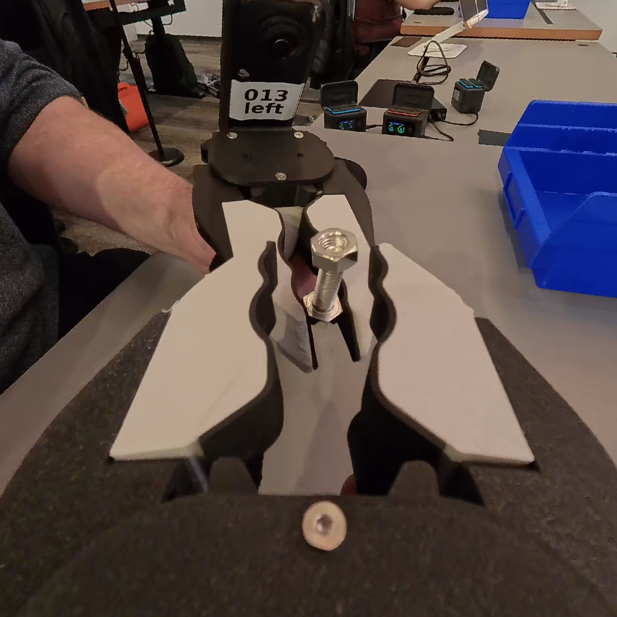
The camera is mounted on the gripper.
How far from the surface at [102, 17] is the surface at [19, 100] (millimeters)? In the real scene, the surface at [19, 100] and the surface at [102, 17] are separated by 2273 mm, point to point.
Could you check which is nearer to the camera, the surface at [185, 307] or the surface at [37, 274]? For the surface at [185, 307] versus the surface at [37, 274], closer to the camera is the surface at [185, 307].
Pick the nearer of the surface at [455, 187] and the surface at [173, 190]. Of the surface at [455, 187] and the surface at [173, 190], the camera is closer to the surface at [173, 190].
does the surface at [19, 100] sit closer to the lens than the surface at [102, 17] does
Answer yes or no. yes
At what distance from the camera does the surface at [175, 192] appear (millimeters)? Along the camera's viewing axis, the surface at [175, 192] is 303 mm out.
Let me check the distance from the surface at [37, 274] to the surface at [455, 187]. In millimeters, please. The segment joining the surface at [37, 274] and the surface at [455, 187] has a length of 458 mm.
